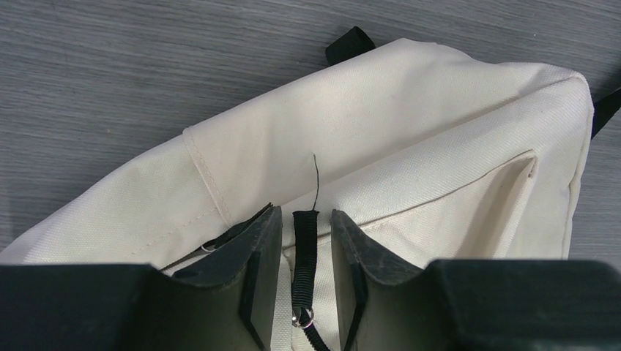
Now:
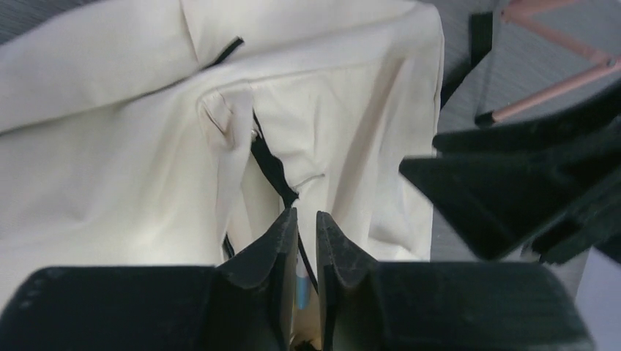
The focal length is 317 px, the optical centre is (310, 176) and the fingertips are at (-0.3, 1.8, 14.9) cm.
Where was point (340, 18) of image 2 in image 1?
[409, 120]
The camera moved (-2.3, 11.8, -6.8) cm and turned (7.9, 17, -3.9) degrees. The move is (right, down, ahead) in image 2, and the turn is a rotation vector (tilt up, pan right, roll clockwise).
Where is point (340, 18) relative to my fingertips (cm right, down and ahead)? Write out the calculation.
Match in image 1: (409, 120)
Lens distortion: small
With the camera's turn undone = (409, 120) rotated by (-7.9, -17, 3.9) degrees = (313, 169)
Disparity in y = 169 - 18 = 151 px
Pixels from centre = 169 - 176 = -7 px
Depth = (focal length * move down - pixels from centre * move ahead) / disparity = (317 * 11.8 - (-7) * (-6.8)) / 151 = (3740.6 - 47.6) / 151 = 3693 / 151 = 24.5 cm
Right of the camera = (x - centre x) * depth / focal length = (340 - 310) * 24.5 / 317 = 2.3 cm
Down from the camera = (y - centre y) * depth / focal length = (18 - 176) * 24.5 / 317 = -12.2 cm
From the fingertips = (right, down, depth) - fingertips = (2.3, -12.2, 24.5) - (-0.3, 1.8, 14.9) = (2.6, -14.0, 9.6) cm
Between the fingers? no
